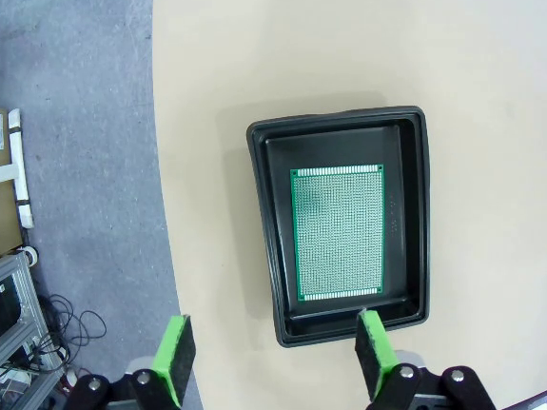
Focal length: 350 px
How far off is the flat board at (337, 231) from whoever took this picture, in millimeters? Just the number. 290
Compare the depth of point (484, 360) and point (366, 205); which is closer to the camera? point (366, 205)
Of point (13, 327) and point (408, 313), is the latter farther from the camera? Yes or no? no
